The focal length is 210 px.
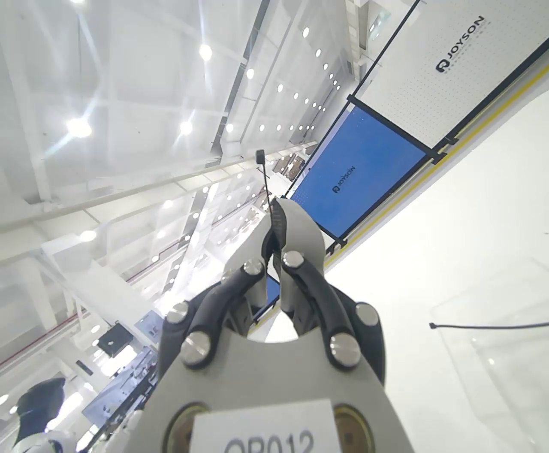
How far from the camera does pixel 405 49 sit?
4.964 feet

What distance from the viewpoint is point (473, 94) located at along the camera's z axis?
1477mm

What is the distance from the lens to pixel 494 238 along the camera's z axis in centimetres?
24.3

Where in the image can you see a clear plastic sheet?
[506, 287]

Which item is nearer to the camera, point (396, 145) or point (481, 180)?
point (481, 180)

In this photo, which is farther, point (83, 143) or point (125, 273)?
point (125, 273)

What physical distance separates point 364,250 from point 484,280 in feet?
0.993

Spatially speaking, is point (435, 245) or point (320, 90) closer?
point (435, 245)

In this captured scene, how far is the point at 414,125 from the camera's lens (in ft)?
5.926

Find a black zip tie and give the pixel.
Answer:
(264, 181)

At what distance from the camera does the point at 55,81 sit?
4149 mm

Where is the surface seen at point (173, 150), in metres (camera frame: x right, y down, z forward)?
(-4.023, -2.515, 7.354)

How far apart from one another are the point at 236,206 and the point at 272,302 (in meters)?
7.170

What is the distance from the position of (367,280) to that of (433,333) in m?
0.193

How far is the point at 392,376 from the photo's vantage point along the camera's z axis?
23.8 cm

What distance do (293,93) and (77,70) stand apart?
853.1 centimetres

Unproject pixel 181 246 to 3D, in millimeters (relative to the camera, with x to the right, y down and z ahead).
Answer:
(-4383, 1394, 8699)

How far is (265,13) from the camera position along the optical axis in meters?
6.691

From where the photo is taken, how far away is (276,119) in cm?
1068.8
